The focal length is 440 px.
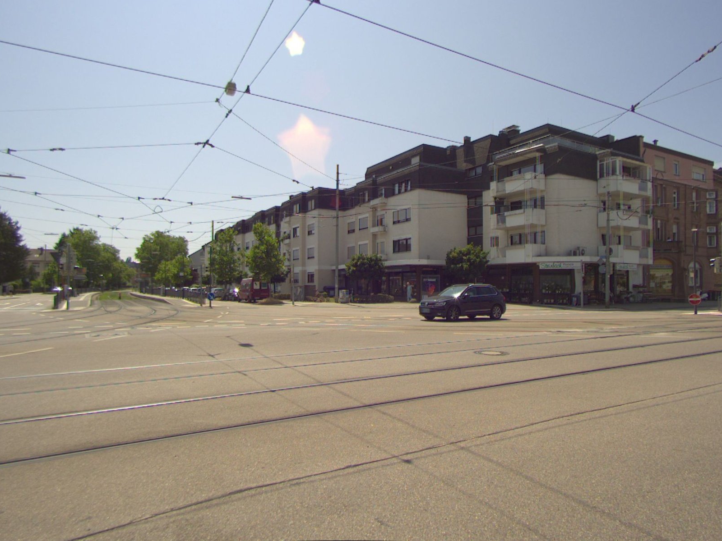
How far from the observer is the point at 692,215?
157 ft

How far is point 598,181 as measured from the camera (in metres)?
38.3

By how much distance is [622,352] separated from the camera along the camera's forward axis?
9.57m

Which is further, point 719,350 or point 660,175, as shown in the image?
point 660,175

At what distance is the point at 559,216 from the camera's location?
36043 millimetres

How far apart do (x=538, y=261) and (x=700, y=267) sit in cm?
2548

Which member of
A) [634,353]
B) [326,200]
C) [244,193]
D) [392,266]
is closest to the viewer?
[634,353]

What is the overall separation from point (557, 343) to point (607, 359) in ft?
6.73

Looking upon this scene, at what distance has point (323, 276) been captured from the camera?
51.6 m

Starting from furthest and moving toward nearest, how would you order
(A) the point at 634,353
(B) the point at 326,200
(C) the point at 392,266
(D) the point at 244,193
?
1. (B) the point at 326,200
2. (C) the point at 392,266
3. (D) the point at 244,193
4. (A) the point at 634,353

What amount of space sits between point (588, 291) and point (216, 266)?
4084cm

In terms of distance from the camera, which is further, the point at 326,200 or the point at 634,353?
the point at 326,200

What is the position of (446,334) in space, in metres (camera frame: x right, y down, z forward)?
(2.40, 1.73, 12.55)

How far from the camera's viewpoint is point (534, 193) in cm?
3603

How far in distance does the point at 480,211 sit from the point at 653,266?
17.1 m

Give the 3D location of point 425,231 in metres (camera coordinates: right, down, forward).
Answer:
(5.99, -3.49, 41.74)

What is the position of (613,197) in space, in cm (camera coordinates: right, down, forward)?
(2244, -623, 4033)

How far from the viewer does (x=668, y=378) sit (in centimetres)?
691

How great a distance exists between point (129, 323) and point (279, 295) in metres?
26.9

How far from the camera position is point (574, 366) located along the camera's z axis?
8.11 m

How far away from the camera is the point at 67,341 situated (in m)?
10.3

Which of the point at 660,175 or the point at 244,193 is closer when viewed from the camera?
the point at 244,193

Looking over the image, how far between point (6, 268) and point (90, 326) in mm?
80663
